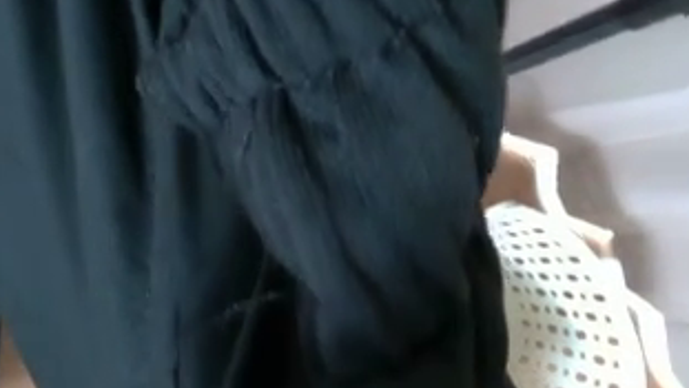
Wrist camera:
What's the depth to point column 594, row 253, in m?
1.046m
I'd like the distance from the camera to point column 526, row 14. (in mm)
1168mm
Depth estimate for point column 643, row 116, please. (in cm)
105.3cm
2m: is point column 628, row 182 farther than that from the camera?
Nope
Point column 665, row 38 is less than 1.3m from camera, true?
Yep
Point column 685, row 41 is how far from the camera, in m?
0.919m
